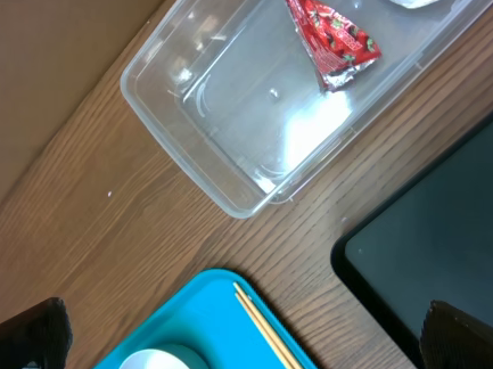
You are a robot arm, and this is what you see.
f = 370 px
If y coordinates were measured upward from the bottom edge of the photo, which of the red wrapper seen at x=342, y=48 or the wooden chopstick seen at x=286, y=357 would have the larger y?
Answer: the red wrapper
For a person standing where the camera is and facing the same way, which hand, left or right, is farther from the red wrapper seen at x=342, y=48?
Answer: left
